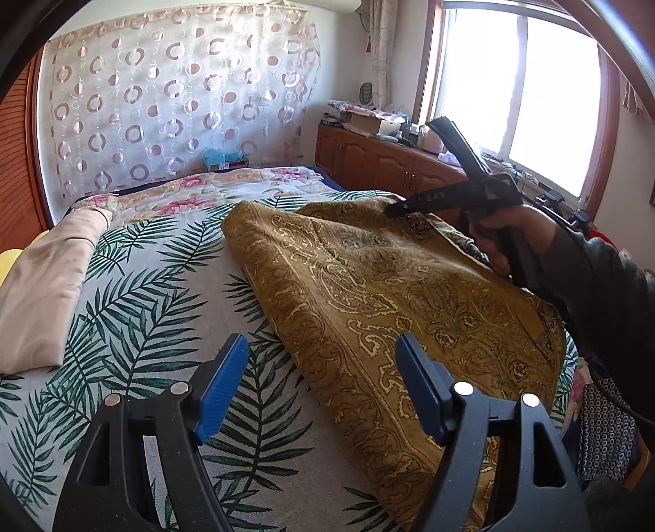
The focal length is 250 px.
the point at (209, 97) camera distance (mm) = 1356
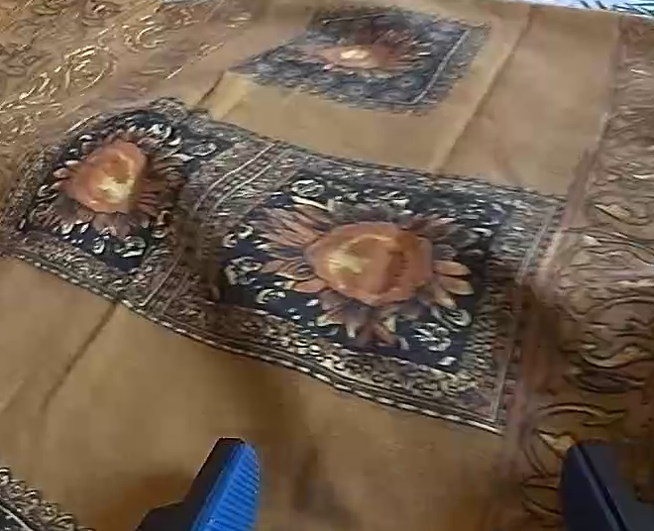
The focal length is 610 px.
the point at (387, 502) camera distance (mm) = 144
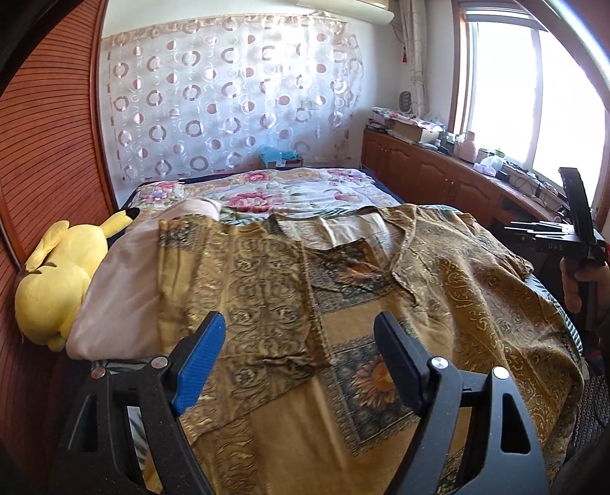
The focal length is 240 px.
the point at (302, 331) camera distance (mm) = 205
